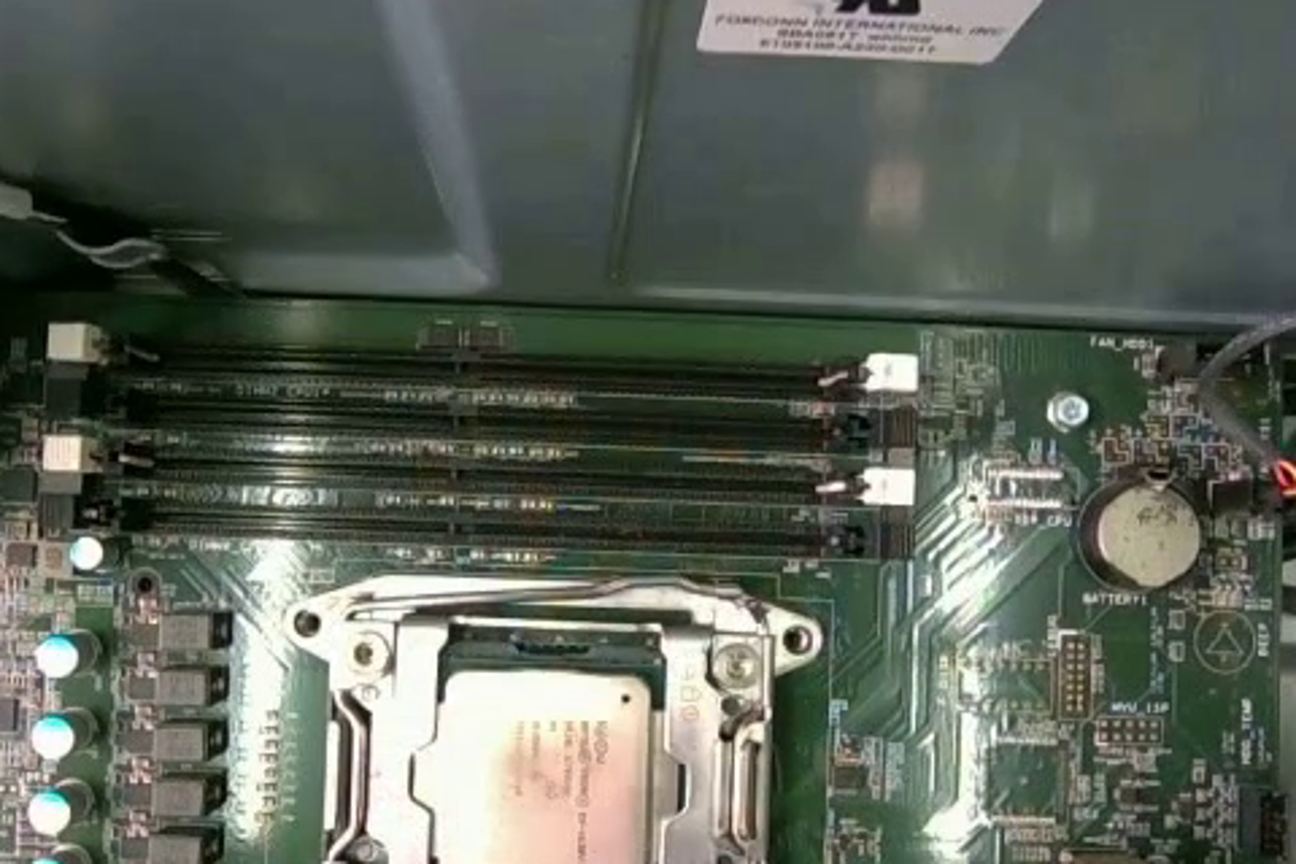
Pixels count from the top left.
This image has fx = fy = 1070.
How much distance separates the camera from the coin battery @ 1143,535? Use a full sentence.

The coin battery @ 1143,535 appears at a camera distance of 20.2 cm.

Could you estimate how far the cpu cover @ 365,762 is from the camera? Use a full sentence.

The distance between the lens and the cpu cover @ 365,762 is 20.0 cm.

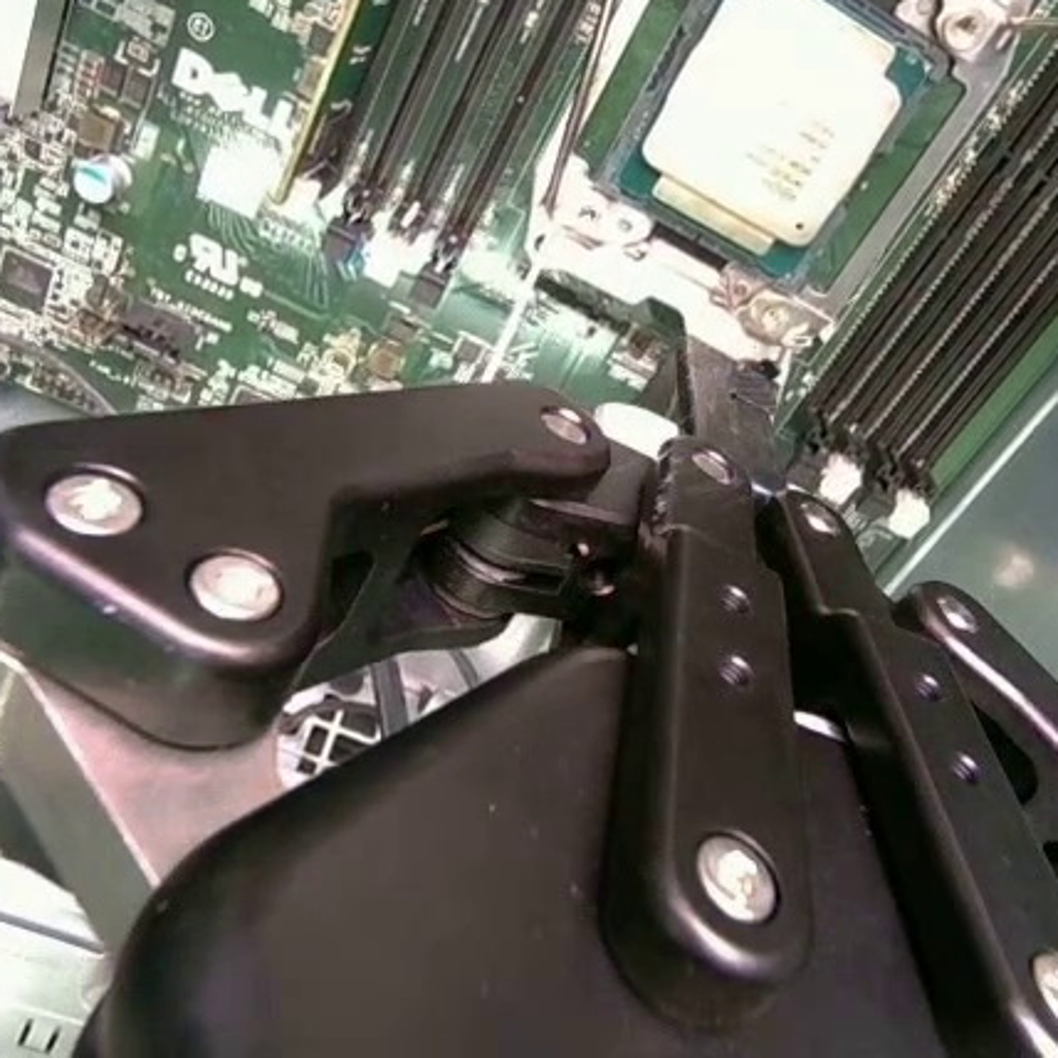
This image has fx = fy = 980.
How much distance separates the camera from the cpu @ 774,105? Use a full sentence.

The cpu @ 774,105 appears at a camera distance of 19.6 cm.

